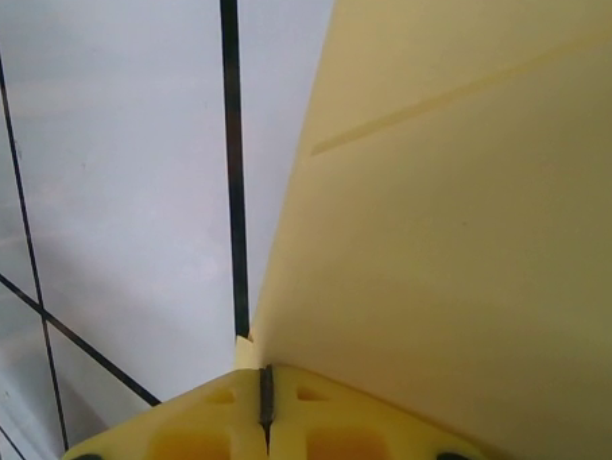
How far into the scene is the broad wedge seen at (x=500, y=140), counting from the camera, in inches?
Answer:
2.3 in
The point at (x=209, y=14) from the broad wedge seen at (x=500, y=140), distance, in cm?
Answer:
4.9 cm
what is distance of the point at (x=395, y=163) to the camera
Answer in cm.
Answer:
6.8 cm
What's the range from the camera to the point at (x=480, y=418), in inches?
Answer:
2.8 in
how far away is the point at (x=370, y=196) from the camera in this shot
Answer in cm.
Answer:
7.2 cm
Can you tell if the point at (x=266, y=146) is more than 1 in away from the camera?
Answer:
Yes
